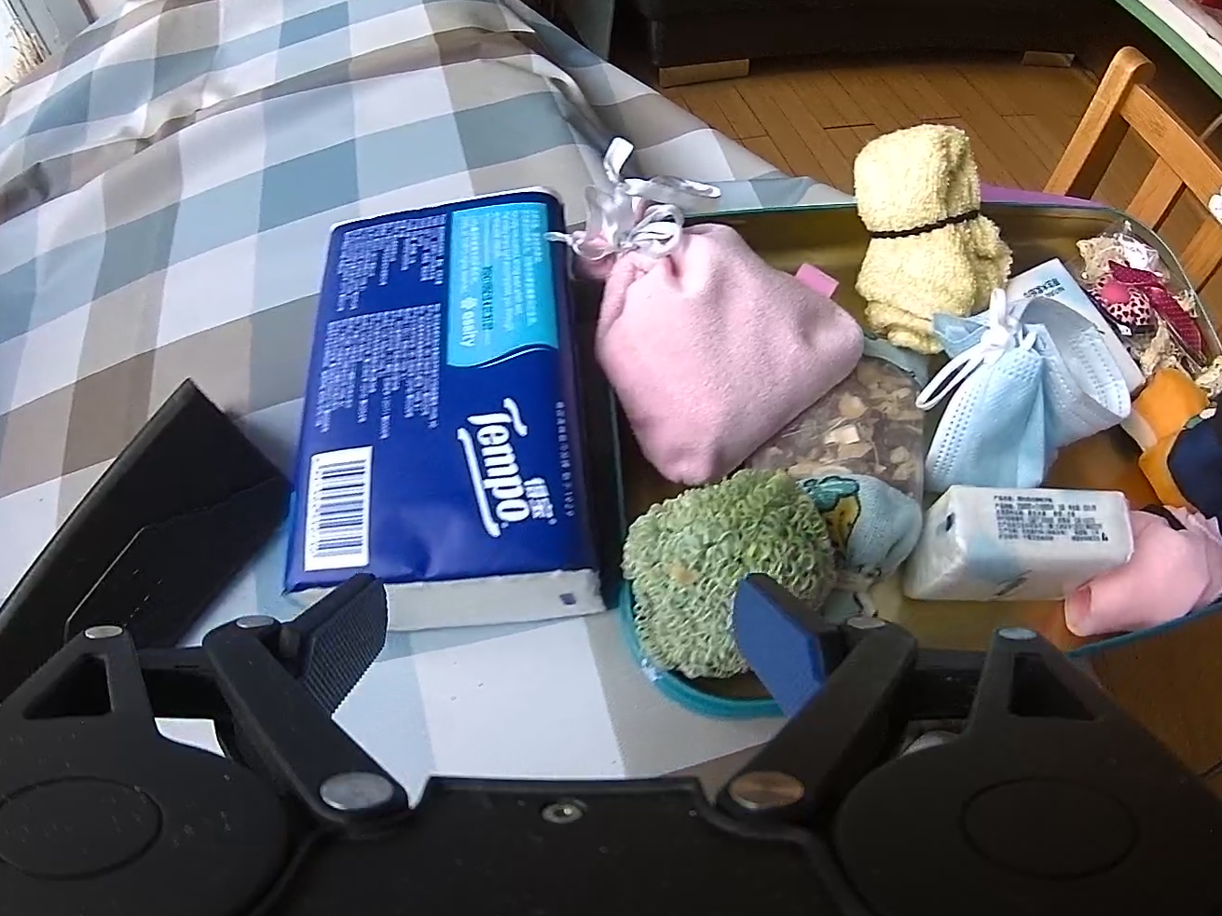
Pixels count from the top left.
[request] Let's figure out how wide the blue box is.
[reply] Around 9.0cm.
[request] Judging by the image, how wide do you think the pink fleece pouch at (716, 348) is?
[reply] Around 7.2cm.
[request] Tell me the distance from the camera to the blue box.
[reply] Around 20.4cm.
[request] The blue box at (442, 461) to the yellow plush toy at (939, 255), how far?
[reply] Around 19.5cm.
